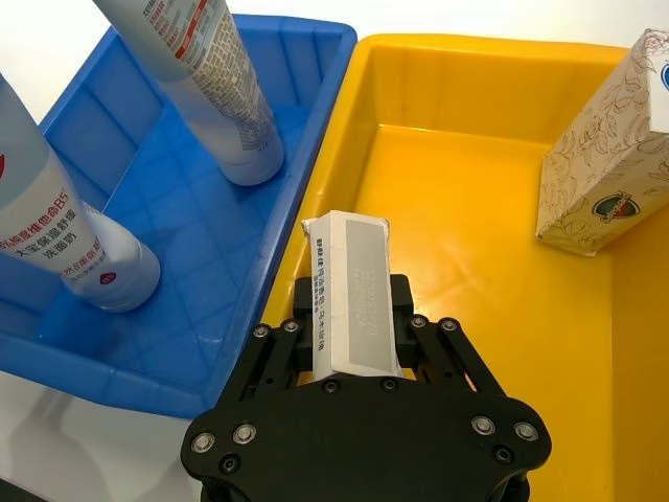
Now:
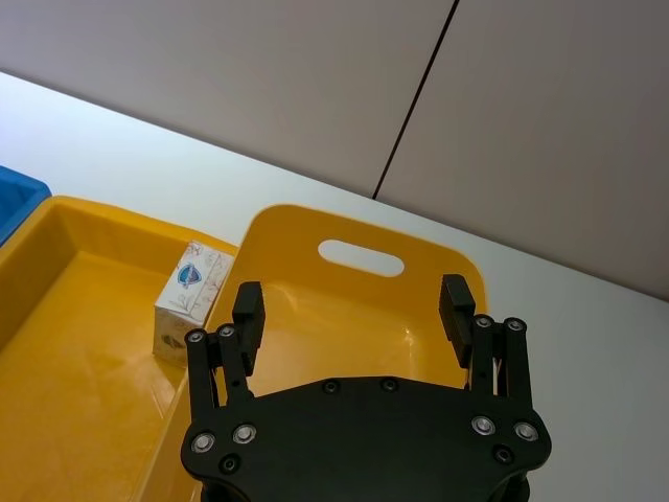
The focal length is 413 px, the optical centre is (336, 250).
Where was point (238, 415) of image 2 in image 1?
on the gripper
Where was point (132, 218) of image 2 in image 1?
[483, 40]
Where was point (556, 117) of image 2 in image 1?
out of view
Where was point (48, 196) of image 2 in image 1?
[357, 39]
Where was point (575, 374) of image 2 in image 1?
out of view
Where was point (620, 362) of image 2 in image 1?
out of view
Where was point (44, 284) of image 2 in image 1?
[361, 169]
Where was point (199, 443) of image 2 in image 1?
on the gripper
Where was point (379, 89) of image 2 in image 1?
out of view
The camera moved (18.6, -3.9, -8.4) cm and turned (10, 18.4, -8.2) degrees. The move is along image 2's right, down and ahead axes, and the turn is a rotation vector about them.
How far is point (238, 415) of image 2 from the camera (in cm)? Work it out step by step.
Same point in image 1: it moves with the camera, so can't triangulate
Estimated depth ≈ 11.4 cm
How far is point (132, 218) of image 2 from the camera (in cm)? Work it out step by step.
Same point in image 1: (483, 40)
Lens distortion: small
With the camera's turn undone = (483, 40) rotated by (-10, -18.4, 8.2) degrees = (360, 145)
Disparity in x = 360 − 132 = 228 px
Pixels from centre = 360 − 336 = 24 px
Depth = (focal length × move right − pixels from centre × move ahead) / disparity = (413 × 18.6 − 24 × (-8.4)) / 228 = (7681.8 − (-201.6)) / 228 = 7883.4 / 228 = 34.6 cm
